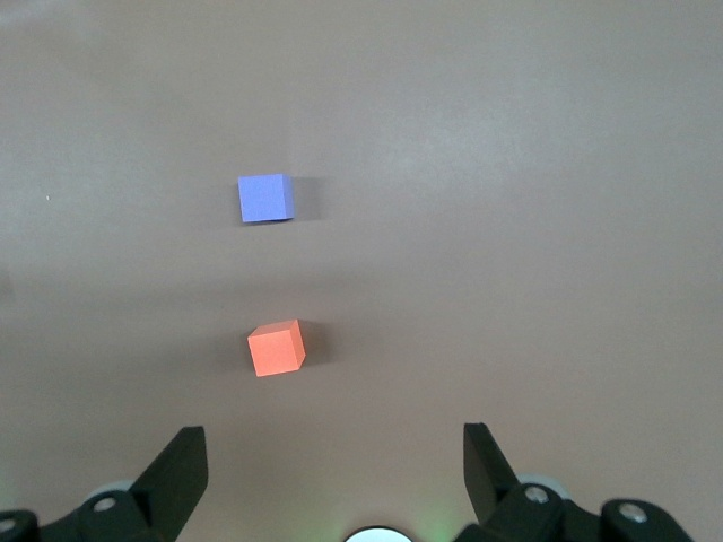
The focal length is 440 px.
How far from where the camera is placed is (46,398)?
709 mm

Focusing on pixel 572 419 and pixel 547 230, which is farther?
pixel 572 419

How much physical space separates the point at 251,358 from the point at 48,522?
0.471 metres

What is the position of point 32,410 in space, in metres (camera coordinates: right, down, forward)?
(-0.547, 0.227, 0.713)

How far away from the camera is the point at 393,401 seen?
0.692 metres

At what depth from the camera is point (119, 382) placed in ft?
2.300

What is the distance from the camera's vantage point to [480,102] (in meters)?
0.617

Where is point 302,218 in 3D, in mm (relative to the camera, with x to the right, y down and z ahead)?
(-92, -81, 651)

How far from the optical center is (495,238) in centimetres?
64.7

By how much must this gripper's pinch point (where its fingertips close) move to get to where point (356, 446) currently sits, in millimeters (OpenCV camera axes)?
(-2, 222, 543)

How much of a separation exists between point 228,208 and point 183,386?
0.297 m

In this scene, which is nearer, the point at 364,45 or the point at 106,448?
the point at 364,45

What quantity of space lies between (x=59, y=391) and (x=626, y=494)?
0.940 metres

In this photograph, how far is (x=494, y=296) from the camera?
66.1 cm

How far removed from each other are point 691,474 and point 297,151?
0.802 metres

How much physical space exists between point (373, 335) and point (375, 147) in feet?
0.926

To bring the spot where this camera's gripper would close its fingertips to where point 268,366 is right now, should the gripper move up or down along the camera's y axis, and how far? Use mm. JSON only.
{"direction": "down", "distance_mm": 74}

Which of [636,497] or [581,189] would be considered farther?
[636,497]

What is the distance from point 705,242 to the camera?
0.637 m

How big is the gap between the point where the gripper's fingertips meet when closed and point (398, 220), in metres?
0.506

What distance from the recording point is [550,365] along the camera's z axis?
675 millimetres

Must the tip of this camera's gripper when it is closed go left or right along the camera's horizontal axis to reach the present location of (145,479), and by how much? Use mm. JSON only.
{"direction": "left", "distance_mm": 47}

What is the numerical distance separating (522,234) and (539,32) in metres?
0.280

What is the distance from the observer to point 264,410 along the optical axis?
70.1cm

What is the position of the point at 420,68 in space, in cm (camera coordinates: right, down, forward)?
(7.9, -28.8, 61.2)
